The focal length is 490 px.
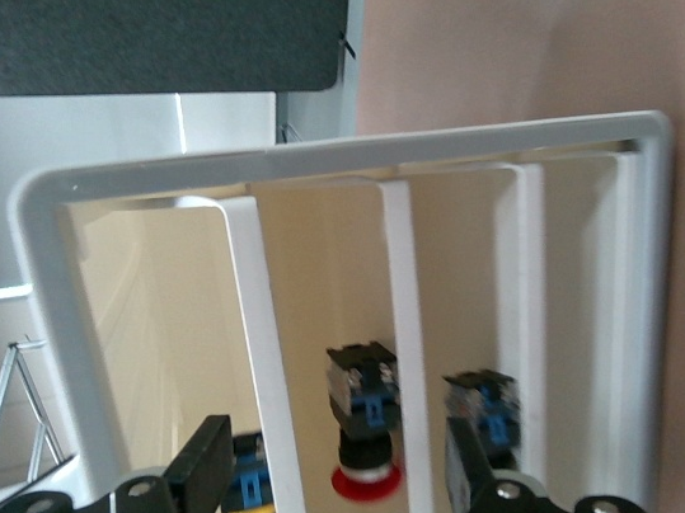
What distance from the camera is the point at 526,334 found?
9.48 inches

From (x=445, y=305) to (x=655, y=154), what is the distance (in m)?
0.132

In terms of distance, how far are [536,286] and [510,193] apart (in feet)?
0.154

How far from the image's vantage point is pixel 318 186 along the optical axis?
7.82 inches

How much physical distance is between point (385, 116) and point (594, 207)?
0.364m

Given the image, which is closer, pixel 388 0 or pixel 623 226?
pixel 623 226

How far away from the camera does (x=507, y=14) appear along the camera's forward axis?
0.363m

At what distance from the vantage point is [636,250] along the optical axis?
0.256m

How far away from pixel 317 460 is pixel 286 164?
16.0cm

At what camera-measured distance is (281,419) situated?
0.200 meters

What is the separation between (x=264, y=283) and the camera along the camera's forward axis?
0.620ft

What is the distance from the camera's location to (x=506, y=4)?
0.364 metres

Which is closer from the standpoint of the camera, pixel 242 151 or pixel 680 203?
pixel 242 151

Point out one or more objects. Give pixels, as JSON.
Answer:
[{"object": "uppermost drawer", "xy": [247, 339]}]

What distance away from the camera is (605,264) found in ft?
0.880

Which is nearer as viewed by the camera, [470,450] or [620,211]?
[470,450]

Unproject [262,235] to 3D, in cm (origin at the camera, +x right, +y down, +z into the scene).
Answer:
(-3.0, -0.8, 18.6)

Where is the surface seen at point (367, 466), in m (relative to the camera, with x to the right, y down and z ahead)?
(0.013, 0.109, 0.253)
